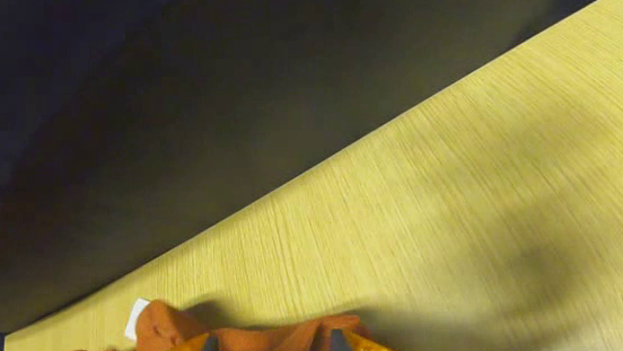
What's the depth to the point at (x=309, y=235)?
22.5 cm

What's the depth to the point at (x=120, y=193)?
20.1 cm

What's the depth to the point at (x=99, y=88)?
14.2 cm

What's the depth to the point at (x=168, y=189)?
21.5 cm

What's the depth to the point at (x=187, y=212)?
24.2 cm

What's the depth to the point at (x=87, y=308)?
28.8 cm

